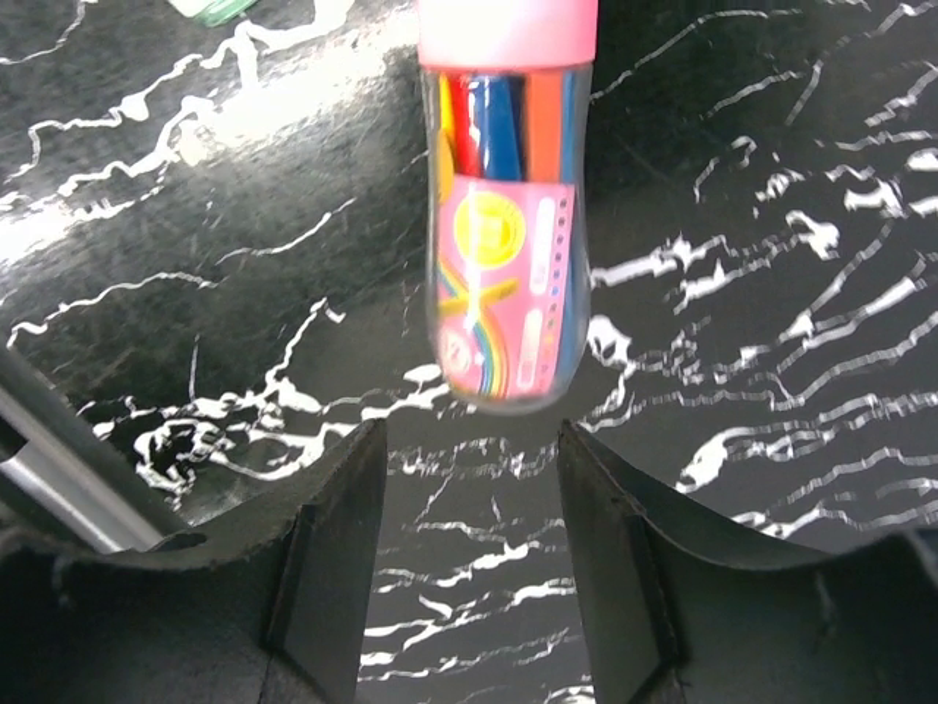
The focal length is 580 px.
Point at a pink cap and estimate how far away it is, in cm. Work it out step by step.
Location: (484, 35)
Endpoints: (419, 35), (595, 35)
Span in the image = 595 - 419 = 176 px
True span ≈ 4.1 cm
Distance = focal length · true span / span in the image = 580 · 4.1 / 176 = 13.5 cm
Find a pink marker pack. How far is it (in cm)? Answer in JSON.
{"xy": [506, 65], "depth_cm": 12.8}
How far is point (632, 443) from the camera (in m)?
0.24
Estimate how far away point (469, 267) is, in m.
0.15
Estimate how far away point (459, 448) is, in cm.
24.2
